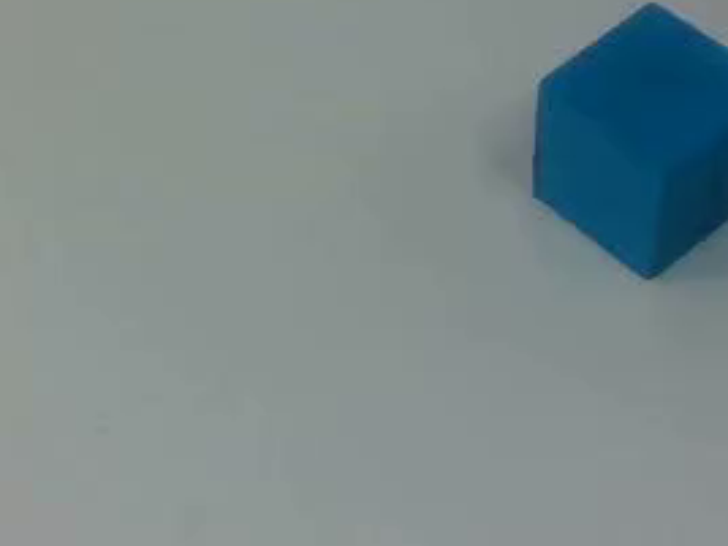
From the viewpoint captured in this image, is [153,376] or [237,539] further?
[153,376]

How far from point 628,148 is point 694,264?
0.053 metres

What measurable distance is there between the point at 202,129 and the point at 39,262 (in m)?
0.073

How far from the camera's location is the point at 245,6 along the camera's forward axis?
0.584 meters

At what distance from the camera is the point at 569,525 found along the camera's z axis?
45.2 centimetres

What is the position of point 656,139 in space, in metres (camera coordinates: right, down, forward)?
(0.081, -0.037, 0.471)

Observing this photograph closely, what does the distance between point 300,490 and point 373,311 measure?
6.5 centimetres

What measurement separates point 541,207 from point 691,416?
8.6 cm

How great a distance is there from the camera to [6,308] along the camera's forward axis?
0.502 meters

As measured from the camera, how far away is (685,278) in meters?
0.503

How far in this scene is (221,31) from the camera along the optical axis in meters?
0.576

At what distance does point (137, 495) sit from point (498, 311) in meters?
0.120

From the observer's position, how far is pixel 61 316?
501 mm

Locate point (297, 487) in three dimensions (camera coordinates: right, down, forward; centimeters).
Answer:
(-1.8, 5.9, 46.1)

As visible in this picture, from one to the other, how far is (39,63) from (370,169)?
12.6 centimetres

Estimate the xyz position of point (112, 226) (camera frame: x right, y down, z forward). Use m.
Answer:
(-0.079, -0.015, 0.522)

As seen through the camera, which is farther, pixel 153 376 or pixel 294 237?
pixel 294 237

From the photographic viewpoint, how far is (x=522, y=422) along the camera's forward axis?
1.553 feet

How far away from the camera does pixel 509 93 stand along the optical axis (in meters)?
0.552

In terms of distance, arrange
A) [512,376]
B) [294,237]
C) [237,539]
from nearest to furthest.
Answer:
[237,539] → [512,376] → [294,237]

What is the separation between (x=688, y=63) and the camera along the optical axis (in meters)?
0.488

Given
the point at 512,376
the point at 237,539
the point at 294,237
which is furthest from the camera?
the point at 294,237

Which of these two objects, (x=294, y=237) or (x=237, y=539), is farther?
(x=294, y=237)
